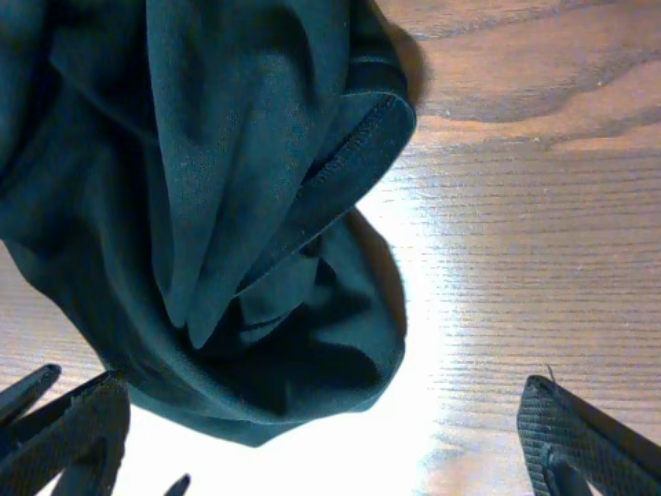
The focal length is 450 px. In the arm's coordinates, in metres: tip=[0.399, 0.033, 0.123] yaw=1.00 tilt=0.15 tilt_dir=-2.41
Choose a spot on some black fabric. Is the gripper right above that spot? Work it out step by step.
Black fabric: pixel (142, 201)
Spot straight below the gripper: (365, 213)
Gap right in the picture ≈ -0.092 m
Gap up in the picture ≈ 0.014 m
Picture right, in the arm's axes = (cos(yaw), sin(yaw)) = (cos(1.00), sin(1.00)) = (0.540, 0.841)
Picture up, in the arm's axes = (-sin(yaw), cos(yaw)) = (-0.841, 0.540)
Move = gap right × picture right + gap up × picture up = -0.092 × (0.540, 0.841) + 0.014 × (-0.841, 0.540) = (-0.061, -0.070) m
Goal = tip + move = (0.399, 0.033) + (-0.061, -0.070) = (0.338, -0.037) m
Distance to move = √((-0.061)² + (-0.070)²) = 0.093 m
Lined up (within 0.02 m)? 0.093 ≥ 0.02, so no
